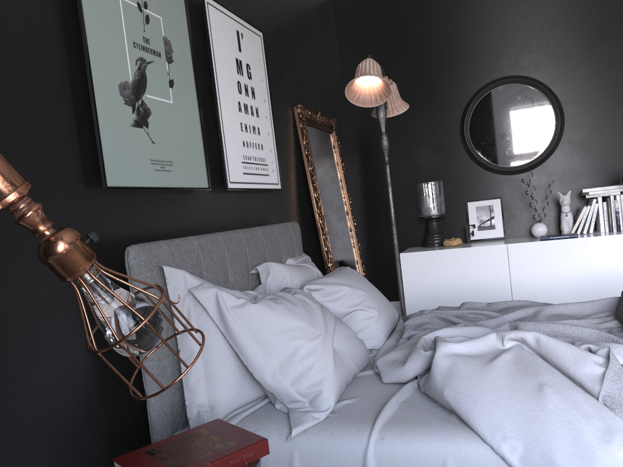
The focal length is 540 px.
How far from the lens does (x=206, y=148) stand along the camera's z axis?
289 centimetres

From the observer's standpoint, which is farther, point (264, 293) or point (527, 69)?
point (527, 69)

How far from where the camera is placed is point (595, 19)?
4.81 metres

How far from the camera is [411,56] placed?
17.6ft

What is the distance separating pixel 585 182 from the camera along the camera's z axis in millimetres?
4954

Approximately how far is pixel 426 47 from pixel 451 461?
452 cm

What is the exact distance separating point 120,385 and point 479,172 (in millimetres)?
4136

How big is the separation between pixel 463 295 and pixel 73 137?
3.66m

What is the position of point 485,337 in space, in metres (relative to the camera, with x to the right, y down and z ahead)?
(0.66, 0.35, 2.05)

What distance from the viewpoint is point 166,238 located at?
248 cm

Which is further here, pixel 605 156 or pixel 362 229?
pixel 362 229

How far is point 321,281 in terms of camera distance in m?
2.85

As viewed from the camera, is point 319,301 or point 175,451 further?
point 319,301

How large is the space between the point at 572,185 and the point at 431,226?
133 centimetres

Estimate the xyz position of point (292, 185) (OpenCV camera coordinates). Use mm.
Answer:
(-143, -441, 4024)

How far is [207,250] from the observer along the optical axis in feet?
8.18

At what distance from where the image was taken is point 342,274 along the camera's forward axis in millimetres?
3011

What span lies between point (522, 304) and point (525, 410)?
1405 mm

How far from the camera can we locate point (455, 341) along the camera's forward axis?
2.17 meters

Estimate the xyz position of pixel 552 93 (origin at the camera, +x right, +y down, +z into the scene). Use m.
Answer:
(2.20, -1.38, 4.94)

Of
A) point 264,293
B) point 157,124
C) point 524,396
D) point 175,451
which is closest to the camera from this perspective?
point 175,451

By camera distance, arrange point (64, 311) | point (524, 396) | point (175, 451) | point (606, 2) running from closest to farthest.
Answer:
1. point (175, 451)
2. point (524, 396)
3. point (64, 311)
4. point (606, 2)

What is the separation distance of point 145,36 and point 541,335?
2.04m
